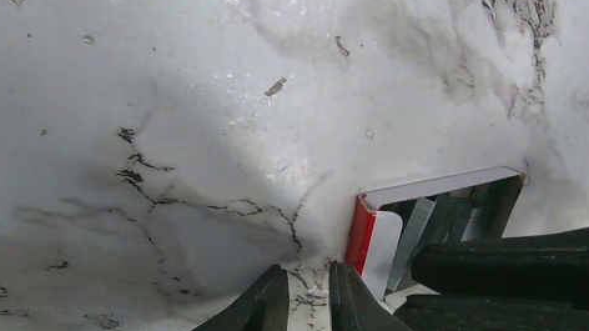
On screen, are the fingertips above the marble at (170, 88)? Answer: no
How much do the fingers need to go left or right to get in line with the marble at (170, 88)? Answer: 27 millimetres to the left
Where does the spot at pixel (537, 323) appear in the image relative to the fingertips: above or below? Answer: below
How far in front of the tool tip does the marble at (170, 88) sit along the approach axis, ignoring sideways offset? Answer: 6 millimetres
